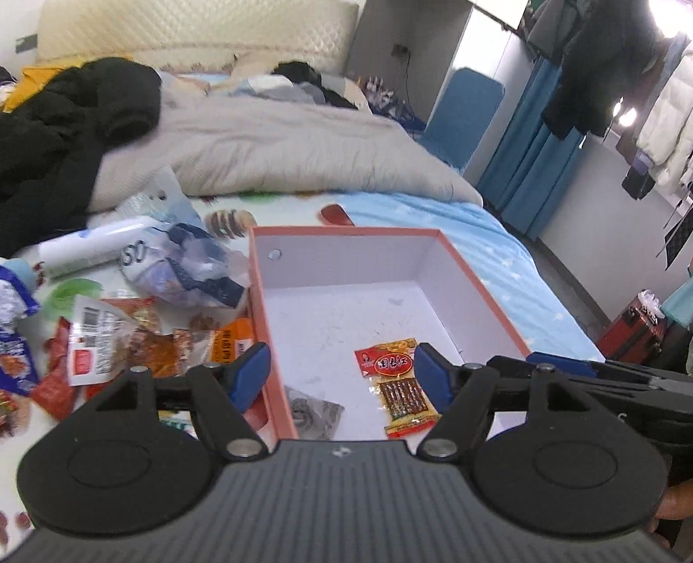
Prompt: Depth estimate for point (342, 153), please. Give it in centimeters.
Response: Roughly 75.3cm.

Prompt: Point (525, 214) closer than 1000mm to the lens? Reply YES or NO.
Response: NO.

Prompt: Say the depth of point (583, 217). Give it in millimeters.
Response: Roughly 1729mm.

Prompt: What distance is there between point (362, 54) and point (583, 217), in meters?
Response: Roughly 1.730m.

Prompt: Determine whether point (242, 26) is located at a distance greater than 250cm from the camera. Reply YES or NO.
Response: NO.

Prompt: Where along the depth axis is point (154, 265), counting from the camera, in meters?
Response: Roughly 0.360m.

